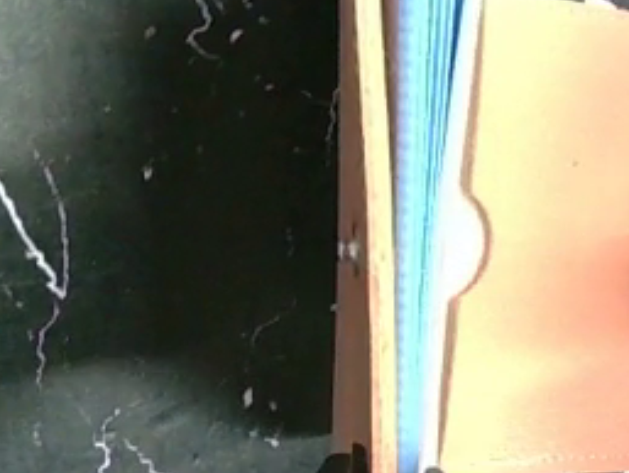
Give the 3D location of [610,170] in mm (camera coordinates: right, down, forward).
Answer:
(65, -15, 209)

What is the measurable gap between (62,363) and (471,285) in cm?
8.3

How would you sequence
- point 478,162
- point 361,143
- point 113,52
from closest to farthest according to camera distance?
1. point 361,143
2. point 113,52
3. point 478,162

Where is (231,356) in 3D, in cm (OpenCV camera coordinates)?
(-1.7, 2.5, 19.7)

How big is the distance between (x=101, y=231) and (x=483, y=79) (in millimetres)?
81

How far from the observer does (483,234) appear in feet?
0.660

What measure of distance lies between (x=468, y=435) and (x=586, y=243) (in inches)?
1.94

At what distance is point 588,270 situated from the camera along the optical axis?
210mm

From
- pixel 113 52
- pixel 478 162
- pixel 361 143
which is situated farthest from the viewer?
pixel 478 162

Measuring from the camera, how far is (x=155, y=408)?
0.191m

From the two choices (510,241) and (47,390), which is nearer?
(47,390)

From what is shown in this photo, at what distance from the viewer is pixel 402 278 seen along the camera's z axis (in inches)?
4.84

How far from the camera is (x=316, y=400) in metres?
0.211

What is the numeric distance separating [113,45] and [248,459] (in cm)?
8.9

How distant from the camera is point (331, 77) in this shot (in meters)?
0.193

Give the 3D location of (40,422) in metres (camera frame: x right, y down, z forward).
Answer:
(-0.051, 0.035, 0.180)

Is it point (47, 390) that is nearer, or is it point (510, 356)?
point (47, 390)

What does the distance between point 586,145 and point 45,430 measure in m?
0.125

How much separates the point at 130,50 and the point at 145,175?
0.85 inches

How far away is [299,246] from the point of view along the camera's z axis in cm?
19.9

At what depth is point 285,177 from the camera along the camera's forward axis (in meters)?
0.193

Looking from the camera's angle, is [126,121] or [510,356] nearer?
[126,121]

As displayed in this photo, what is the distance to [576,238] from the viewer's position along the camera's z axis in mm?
208
